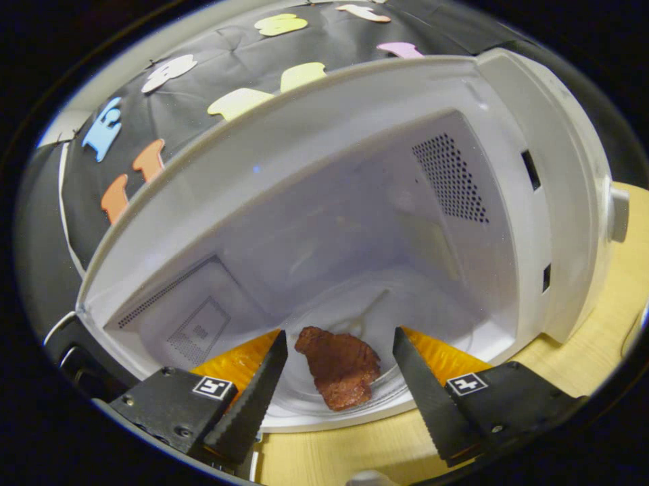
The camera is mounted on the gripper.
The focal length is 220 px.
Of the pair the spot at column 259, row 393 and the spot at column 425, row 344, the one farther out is the spot at column 425, row 344.
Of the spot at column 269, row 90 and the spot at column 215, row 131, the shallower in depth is the spot at column 215, row 131.
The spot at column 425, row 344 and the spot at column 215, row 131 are 16.4 cm apart.
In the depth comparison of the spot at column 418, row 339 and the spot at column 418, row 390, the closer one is the spot at column 418, row 390.
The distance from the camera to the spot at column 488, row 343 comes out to 15.6 cm.
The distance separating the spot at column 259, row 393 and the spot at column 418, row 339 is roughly 9.6 cm.
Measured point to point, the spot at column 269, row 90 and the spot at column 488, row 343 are 74.7 cm apart.
